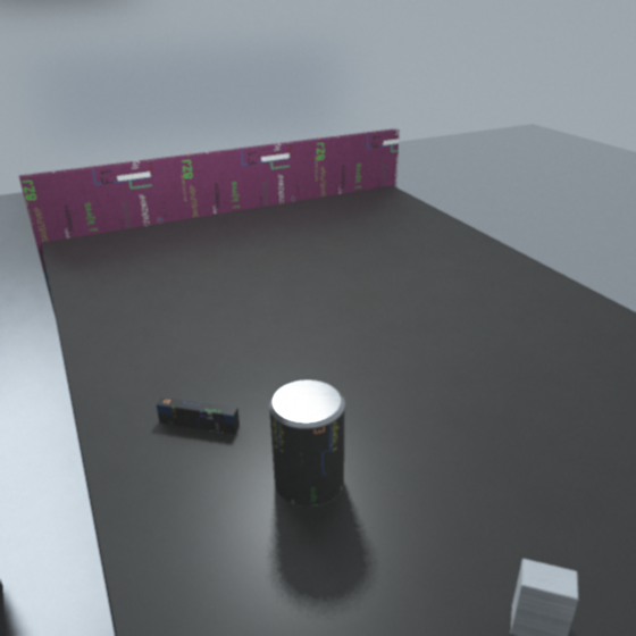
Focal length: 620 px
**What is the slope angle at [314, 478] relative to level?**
90 deg

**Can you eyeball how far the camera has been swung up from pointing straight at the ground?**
61 deg

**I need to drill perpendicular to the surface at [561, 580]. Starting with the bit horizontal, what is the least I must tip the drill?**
90 deg

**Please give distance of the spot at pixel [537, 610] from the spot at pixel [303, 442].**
23.7 cm

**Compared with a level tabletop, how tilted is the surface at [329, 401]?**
0 deg

